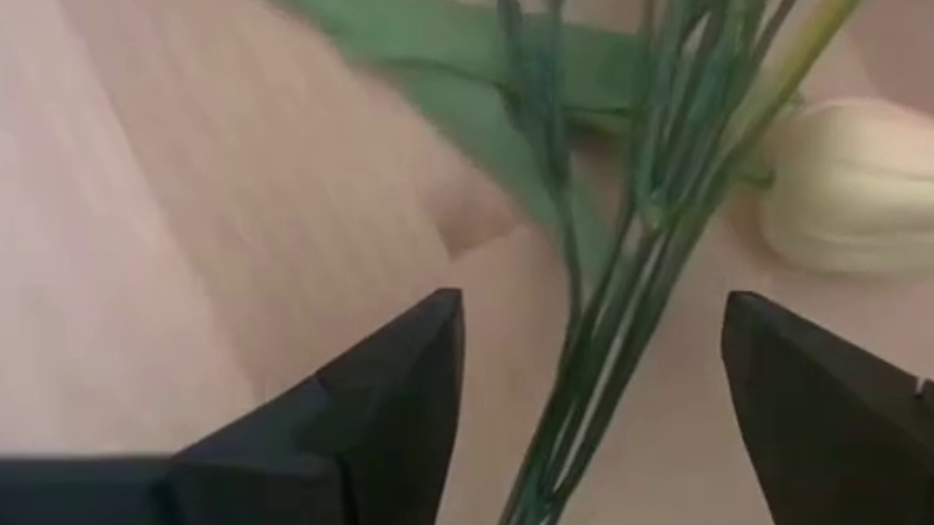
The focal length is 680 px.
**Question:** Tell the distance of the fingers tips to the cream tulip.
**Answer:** 0.058 meters

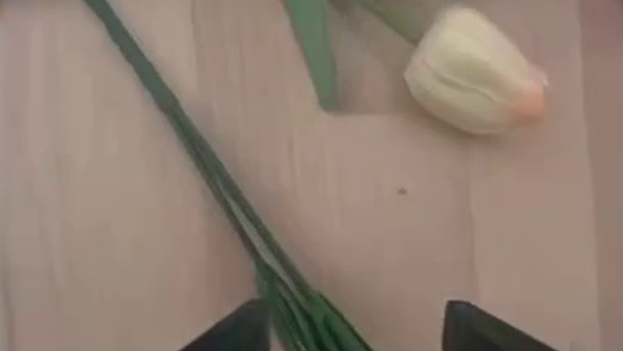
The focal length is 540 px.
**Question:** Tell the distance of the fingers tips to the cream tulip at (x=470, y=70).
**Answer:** 0.104 meters

